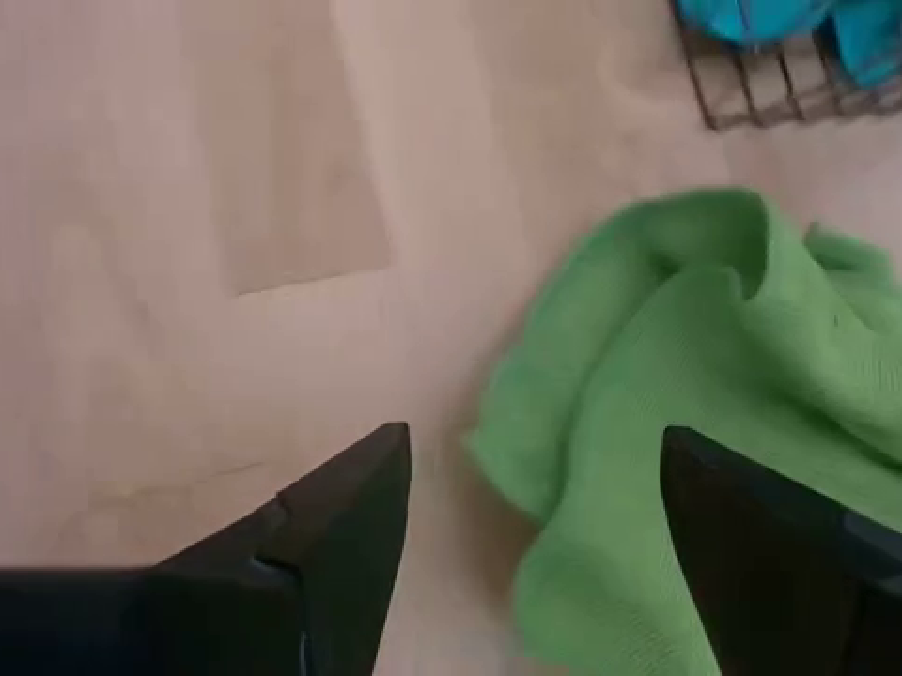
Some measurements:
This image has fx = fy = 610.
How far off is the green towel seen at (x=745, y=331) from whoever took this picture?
0.166 m
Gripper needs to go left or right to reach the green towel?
right
